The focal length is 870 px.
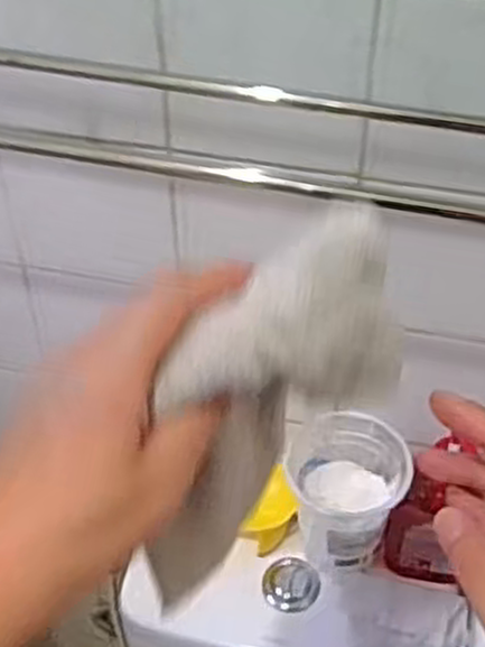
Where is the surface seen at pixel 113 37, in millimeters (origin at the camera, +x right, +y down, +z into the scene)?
(-95, -212, 643)

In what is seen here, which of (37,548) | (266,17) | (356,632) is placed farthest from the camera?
(356,632)

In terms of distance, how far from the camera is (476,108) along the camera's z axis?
0.613m

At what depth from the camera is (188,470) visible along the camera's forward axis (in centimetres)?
32.4

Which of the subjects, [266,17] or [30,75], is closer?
[266,17]

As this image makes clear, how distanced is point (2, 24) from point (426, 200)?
1.143 ft

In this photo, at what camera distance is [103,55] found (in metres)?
0.656

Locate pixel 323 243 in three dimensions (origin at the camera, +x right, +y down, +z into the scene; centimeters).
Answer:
(2.7, -2.7, 29.0)

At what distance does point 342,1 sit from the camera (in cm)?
57.1

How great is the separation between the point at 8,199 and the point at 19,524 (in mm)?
540

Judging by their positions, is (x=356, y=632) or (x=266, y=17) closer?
(x=266, y=17)

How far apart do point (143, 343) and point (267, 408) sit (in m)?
0.090

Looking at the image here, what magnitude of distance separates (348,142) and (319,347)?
0.387m

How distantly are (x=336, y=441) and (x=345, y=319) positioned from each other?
60.4 cm

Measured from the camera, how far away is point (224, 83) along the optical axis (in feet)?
2.096

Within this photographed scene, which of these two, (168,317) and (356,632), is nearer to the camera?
(168,317)

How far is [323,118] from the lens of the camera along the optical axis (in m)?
0.652

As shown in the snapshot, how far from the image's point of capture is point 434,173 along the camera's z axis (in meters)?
0.652

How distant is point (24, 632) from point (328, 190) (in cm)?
45.9

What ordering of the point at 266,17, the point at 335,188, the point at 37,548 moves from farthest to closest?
the point at 335,188, the point at 266,17, the point at 37,548

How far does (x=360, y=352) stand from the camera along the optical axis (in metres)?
0.313

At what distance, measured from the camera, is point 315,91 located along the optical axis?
62.3cm

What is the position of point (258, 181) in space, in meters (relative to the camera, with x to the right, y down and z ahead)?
(0.013, -0.117, 0.709)
